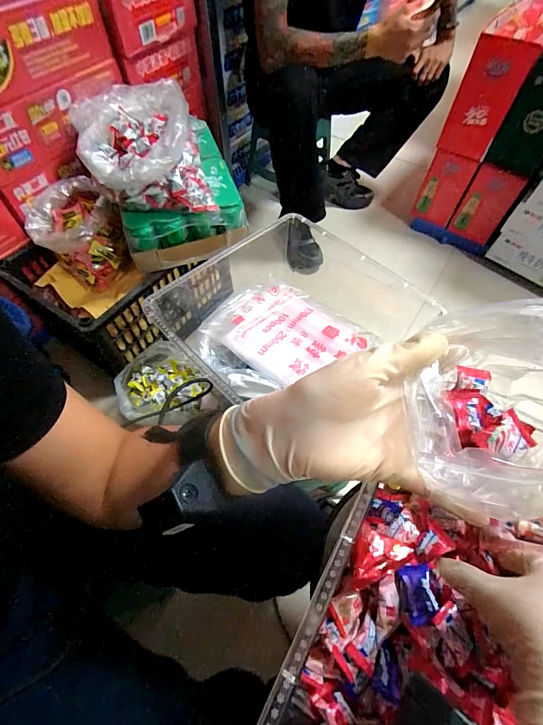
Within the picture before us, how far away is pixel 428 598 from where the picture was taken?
290mm

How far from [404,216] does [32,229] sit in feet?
3.996

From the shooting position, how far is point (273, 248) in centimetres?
121.1

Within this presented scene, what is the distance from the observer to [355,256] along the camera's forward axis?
115.5 cm

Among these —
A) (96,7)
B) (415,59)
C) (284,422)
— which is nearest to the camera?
(284,422)

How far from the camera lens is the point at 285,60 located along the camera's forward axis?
0.787 meters

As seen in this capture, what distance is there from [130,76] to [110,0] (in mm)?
125

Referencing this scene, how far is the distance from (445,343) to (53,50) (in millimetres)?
952

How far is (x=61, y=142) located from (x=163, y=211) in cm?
33.2

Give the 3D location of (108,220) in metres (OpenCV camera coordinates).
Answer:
(-0.374, -0.325, 0.763)

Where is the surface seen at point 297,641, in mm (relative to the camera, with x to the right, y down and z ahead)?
(15, 156, 185)

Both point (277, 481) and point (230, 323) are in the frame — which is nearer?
point (277, 481)

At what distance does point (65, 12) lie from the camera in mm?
659

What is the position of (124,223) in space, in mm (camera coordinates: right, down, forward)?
(-297, -281, 671)

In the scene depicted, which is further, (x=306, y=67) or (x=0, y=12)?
(x=306, y=67)

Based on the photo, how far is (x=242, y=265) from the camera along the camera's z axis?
127.7cm

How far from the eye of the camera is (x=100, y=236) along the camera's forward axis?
2.564 ft

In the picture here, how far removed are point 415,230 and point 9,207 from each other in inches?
49.54

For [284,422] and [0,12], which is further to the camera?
[0,12]

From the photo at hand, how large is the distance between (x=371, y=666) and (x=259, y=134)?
145.3cm

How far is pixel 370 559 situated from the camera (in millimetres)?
303

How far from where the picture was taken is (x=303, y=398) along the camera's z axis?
0.194 m

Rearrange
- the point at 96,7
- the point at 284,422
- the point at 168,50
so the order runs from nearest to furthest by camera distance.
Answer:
the point at 284,422 → the point at 96,7 → the point at 168,50
